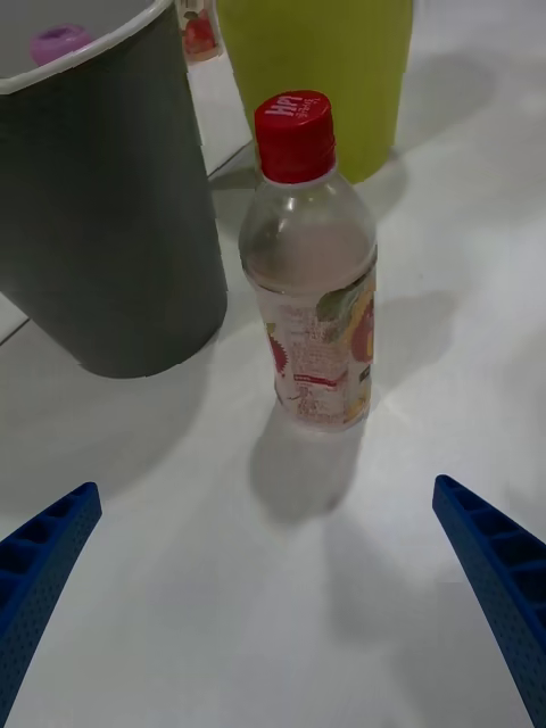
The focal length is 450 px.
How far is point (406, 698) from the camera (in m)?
0.23
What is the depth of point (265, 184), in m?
0.19
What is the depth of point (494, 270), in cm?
38.0
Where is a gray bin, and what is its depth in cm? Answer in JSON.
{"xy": [102, 226], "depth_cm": 24.9}
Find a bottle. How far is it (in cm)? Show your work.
Position in the image: (308, 273)
Opposite edges: (241, 261), (375, 261)
Size in pixels = 375 - 241 = 134 px
Real size ≈ 6.4 cm
Distance from the camera = focal length * real size / size in pixels = 450 * 6.4 / 134 = 21.5 cm
